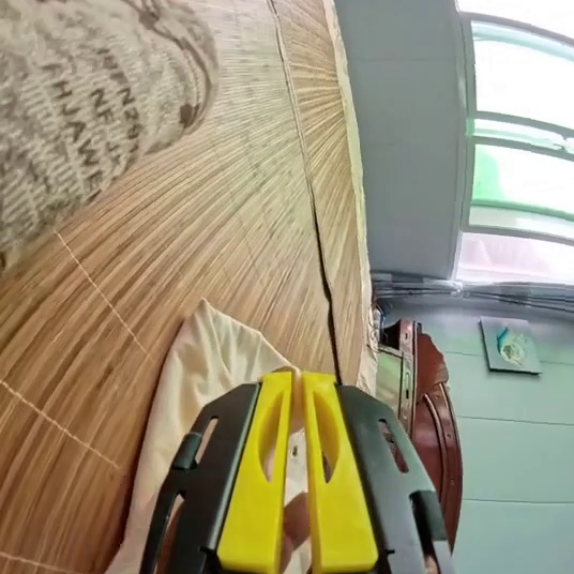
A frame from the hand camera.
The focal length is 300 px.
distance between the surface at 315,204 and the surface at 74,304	577 millimetres.
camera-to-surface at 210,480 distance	65 millimetres.
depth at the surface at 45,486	107 millimetres.
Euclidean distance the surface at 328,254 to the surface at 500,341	2260 millimetres.
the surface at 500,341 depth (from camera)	2190 millimetres.
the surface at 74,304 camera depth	154 millimetres.
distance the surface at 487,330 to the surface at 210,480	2860 millimetres.
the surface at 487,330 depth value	2302 millimetres.
